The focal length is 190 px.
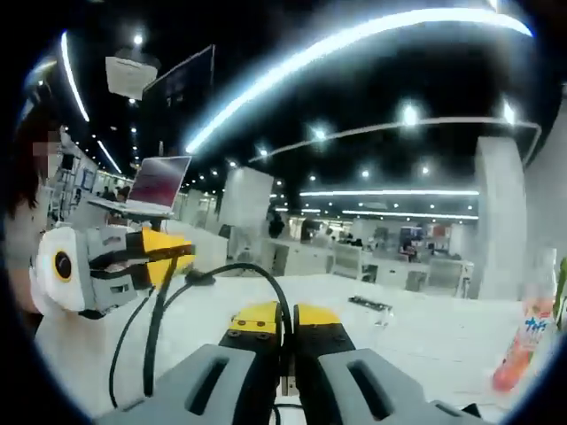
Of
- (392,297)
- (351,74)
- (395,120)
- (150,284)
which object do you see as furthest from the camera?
(395,120)

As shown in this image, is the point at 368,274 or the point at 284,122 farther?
the point at 284,122

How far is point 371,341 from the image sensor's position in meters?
0.295

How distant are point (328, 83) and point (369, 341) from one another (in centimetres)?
276.8

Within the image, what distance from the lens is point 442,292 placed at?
1382 millimetres

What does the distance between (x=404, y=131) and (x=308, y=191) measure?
309.8 cm

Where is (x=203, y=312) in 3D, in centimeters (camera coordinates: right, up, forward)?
(-19.0, -20.8, 31.5)

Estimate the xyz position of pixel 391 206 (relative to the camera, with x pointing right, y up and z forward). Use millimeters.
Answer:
(2695, 174, 4763)

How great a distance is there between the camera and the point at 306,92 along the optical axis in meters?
2.378

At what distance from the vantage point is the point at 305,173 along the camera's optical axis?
5082 millimetres

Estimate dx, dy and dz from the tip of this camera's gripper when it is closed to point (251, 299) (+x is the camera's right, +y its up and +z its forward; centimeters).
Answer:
(-13.1, -18.2, 33.7)

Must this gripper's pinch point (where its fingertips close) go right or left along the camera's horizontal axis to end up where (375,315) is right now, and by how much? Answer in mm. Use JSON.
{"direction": "right", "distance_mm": 217}

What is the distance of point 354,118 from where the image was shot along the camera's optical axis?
8.751 ft

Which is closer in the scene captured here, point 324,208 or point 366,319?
point 366,319

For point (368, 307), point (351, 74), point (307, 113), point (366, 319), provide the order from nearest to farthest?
point (366, 319) < point (368, 307) < point (351, 74) < point (307, 113)

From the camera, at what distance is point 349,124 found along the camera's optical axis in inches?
112.34

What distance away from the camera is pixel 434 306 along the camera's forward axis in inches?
18.83

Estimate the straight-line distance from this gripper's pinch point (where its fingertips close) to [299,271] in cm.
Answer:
290.2

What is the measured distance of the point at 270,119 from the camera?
10.349 ft

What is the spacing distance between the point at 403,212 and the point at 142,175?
212.98 inches

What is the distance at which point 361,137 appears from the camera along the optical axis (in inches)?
124.80

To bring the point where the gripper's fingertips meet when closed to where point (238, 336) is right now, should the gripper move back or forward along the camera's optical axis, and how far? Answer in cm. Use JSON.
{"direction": "back", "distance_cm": 6.6}

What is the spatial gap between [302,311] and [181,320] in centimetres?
30.0

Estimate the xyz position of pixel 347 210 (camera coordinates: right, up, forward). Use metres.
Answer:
(1.511, 0.077, 5.216)

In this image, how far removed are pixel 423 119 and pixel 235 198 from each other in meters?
4.295

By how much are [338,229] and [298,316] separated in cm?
508.5

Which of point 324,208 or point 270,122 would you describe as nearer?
point 270,122
